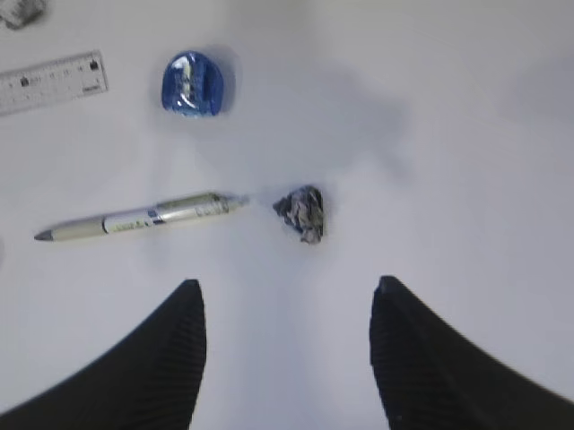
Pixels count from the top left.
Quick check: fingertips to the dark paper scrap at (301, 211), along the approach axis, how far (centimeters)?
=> 13.7 centimeters forward.
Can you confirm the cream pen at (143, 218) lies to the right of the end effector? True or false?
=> false
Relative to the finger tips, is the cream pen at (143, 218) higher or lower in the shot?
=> The cream pen at (143, 218) is higher in the shot.
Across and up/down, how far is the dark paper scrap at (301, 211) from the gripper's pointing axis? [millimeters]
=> Move the gripper 13 millimeters to the right and 43 millimeters down.
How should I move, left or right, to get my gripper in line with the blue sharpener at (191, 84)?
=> Left!
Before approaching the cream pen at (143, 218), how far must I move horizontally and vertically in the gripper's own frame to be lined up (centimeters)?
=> Aligning the claw with the cream pen at (143, 218) in the gripper's own frame takes 9.1 centimeters to the left and 5.9 centimeters down.
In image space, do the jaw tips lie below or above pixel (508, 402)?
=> In the camera image, the jaw tips are above pixel (508, 402).
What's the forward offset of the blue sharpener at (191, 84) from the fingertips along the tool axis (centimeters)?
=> 18.1 centimeters or so.
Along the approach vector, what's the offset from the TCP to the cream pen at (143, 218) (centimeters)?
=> Close to 16.3 centimeters.
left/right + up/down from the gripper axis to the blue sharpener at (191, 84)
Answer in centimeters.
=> To line the gripper up with the blue sharpener at (191, 84) in its own frame, it should move 5.4 centimeters to the left and 2.4 centimeters up.
